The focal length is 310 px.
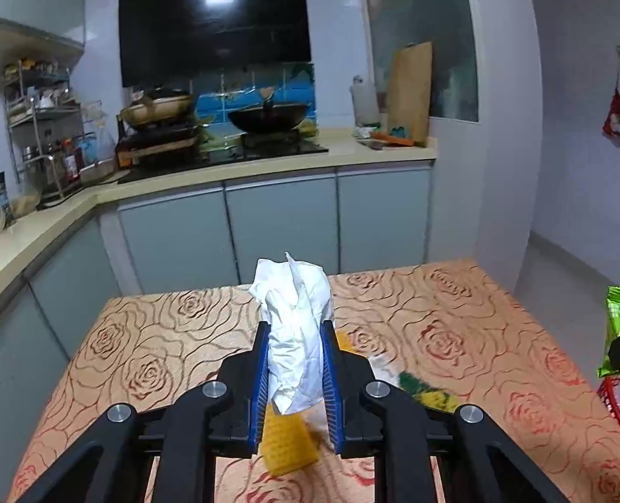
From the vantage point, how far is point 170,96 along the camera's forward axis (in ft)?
3.052

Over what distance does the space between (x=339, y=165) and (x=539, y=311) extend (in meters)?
1.328

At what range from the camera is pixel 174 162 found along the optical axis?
1022 mm

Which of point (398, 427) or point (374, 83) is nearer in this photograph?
point (398, 427)

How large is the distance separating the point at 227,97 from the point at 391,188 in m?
0.860

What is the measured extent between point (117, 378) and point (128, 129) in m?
1.175

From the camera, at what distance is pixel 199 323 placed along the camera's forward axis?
0.400m

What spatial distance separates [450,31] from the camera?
74.5 centimetres

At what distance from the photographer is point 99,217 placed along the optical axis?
33.12 inches

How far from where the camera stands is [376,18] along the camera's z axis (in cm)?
115.5

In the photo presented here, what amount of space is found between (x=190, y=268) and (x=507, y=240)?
3.683 ft

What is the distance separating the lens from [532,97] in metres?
0.731

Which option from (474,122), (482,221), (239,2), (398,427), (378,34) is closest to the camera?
(398,427)

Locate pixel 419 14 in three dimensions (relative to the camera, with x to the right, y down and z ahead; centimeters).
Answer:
(43.1, -89.7, 86.4)

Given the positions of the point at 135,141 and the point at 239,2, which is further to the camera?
the point at 239,2

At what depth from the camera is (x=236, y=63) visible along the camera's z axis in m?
1.143

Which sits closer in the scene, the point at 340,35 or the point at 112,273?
the point at 112,273

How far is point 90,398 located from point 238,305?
9.78 inches

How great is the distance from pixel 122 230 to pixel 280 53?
39.00 inches

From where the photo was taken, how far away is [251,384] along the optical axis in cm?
8.1

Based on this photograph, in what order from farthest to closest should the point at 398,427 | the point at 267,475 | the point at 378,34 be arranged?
the point at 378,34 → the point at 267,475 → the point at 398,427

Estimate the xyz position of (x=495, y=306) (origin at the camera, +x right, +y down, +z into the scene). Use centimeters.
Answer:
(27.2, 7.8, 38.9)

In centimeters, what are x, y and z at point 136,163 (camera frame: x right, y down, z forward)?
(-75.4, -39.1, 116.7)
